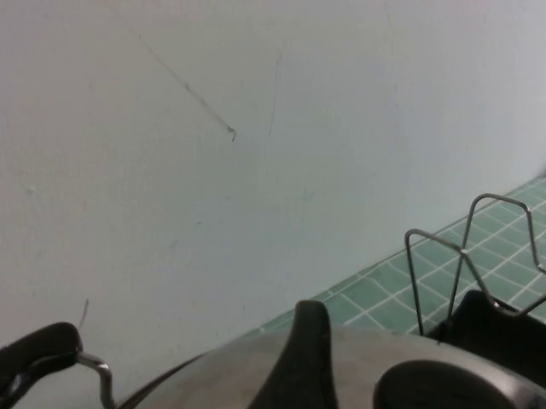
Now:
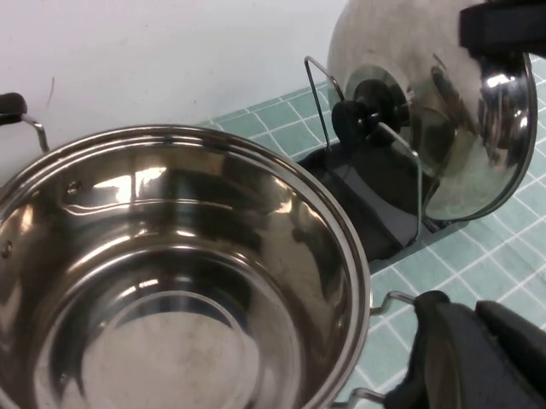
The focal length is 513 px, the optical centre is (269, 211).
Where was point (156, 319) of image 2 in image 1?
out of view
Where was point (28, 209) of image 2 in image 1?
out of view
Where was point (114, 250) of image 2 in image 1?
out of view
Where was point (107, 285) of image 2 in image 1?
out of view
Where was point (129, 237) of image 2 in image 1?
out of view
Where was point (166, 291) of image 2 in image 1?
out of view
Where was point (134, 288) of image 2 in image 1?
out of view
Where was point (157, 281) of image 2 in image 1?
out of view
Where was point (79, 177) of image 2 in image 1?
out of view
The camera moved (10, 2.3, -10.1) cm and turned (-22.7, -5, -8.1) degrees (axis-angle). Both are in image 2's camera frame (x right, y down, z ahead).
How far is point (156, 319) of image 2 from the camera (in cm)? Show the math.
Match in image 1: out of view, so can't triangulate
Depth ≈ 42.4 cm
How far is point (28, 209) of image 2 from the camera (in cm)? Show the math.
Match in image 1: out of view, so can't triangulate
Depth ≈ 34.5 cm
